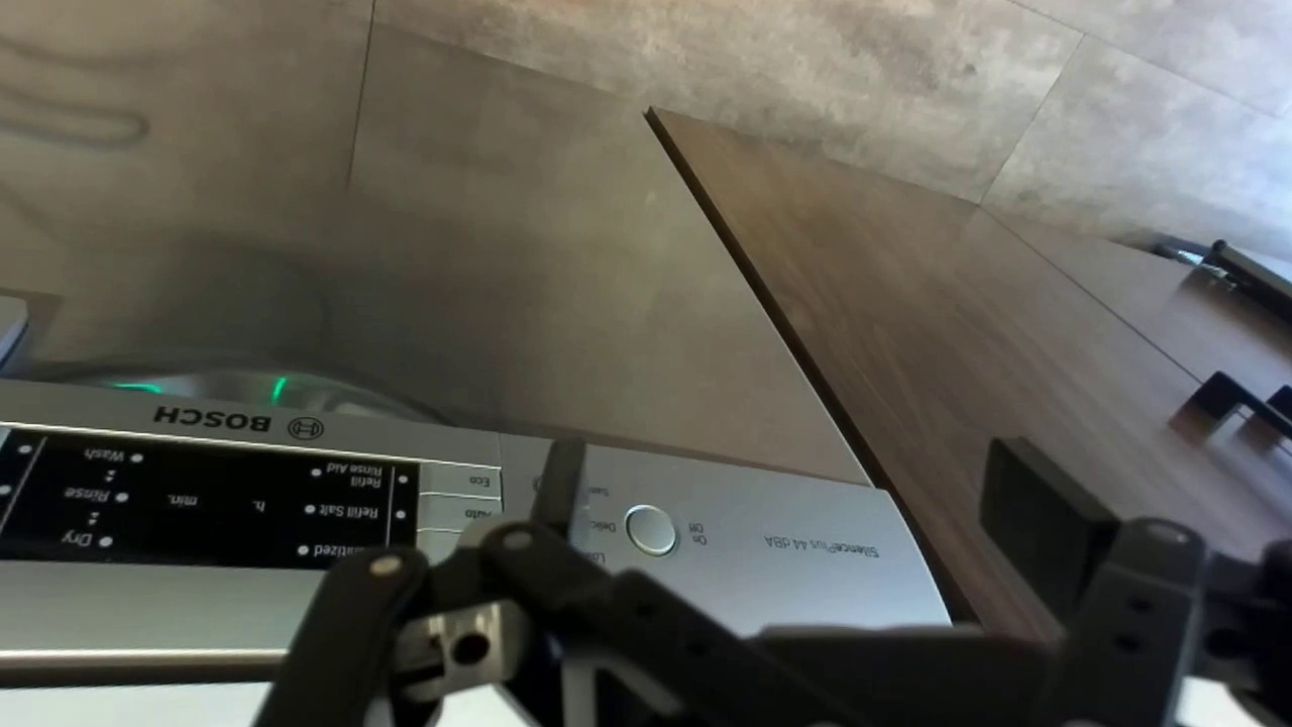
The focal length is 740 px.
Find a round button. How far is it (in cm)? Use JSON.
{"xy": [652, 533], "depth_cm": 29.1}
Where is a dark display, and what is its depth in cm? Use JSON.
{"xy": [114, 498], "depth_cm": 22.2}
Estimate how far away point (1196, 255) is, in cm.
130.0
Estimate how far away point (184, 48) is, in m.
0.542
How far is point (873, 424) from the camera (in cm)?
44.5
